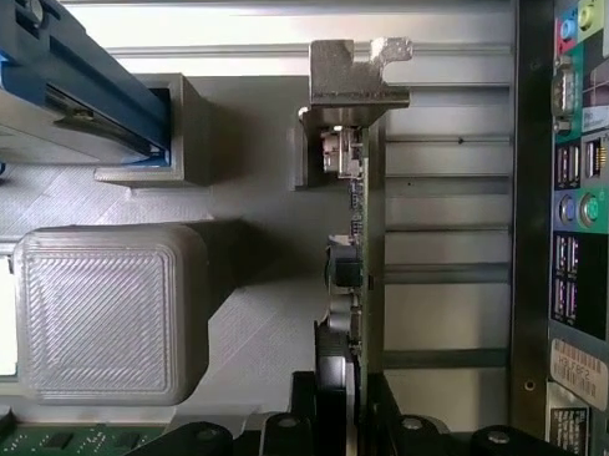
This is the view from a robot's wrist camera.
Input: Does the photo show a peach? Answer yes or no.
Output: no
